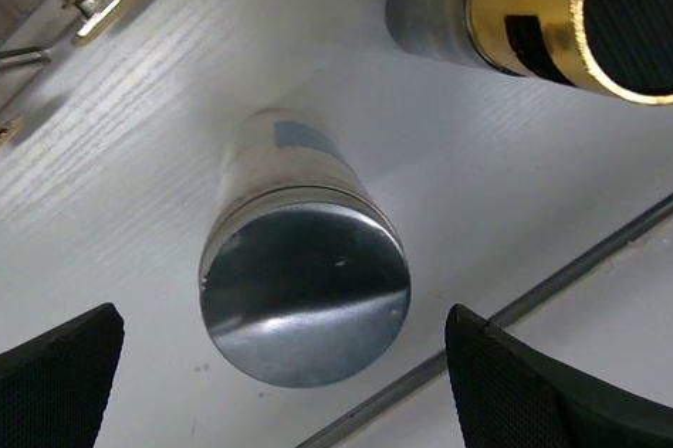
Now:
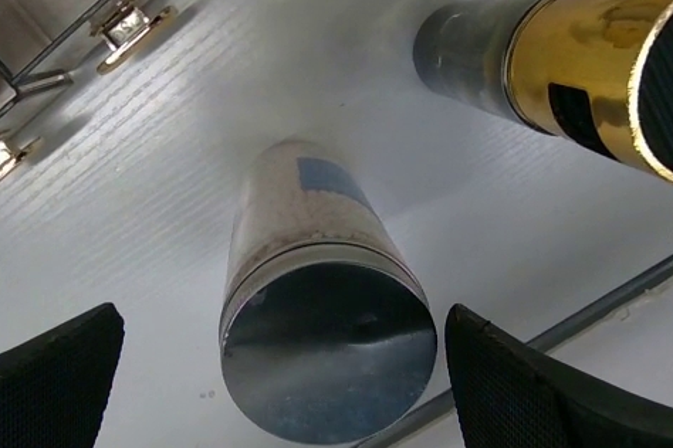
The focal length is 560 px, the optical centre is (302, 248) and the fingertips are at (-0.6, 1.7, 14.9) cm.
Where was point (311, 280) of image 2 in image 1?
[284, 224]
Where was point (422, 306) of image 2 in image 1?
[395, 247]
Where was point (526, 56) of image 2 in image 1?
out of view
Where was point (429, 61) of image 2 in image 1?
[400, 22]
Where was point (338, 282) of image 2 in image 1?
[311, 225]
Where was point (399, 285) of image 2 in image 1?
[372, 226]
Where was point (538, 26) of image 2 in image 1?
out of view
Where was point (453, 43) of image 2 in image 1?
out of view
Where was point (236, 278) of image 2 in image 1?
[212, 228]
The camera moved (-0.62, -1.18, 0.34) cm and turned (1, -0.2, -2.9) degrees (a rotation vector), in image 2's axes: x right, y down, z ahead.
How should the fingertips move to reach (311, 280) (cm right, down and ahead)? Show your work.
Match in image 1: (284, 224)
Lens distortion: small
Corrected for the turn = (284, 224) rotated by (-1, 0.2, 2.9) degrees = (287, 233)
Disparity in y = 233 - 280 = -47 px
Pixels from centre = 233 - 248 = -15 px
Depth = (focal length * move down - pixels from centre * move ahead) / disparity = (560 * (-1.18) - (-15) * 0.34) / (-47) = (-660.8 - (-5.1)) / (-47) = -655.7 / (-47) = 14.0 cm
Right of the camera = (x - centre x) * depth / focal length = (311 - 302) * 14.0 / 560 = 0.2 cm
Down from the camera = (y - centre y) * depth / focal length = (280 - 248) * 14.0 / 560 = 0.8 cm
From the fingertips = (right, down, depth) - fingertips = (0.2, 0.8, 14.0) - (-0.6, 1.7, 14.9) = (0.8, -0.9, -0.9) cm
Between the fingers? maybe
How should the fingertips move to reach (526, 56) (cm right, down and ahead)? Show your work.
Match in image 1: out of view, so can't triangulate
Depth ~ 14.4 cm
Right of the camera = (x - centre x) * depth / focal length = (526 - 302) * 14.4 / 560 = 5.8 cm
Down from the camera = (y - centre y) * depth / focal length = (56 - 248) * 14.4 / 560 = -4.9 cm
From the fingertips = (right, down, depth) - fingertips = (5.8, -4.9, 14.4) - (-0.6, 1.7, 14.9) = (6.4, -6.6, -0.5) cm
Between the fingers? no
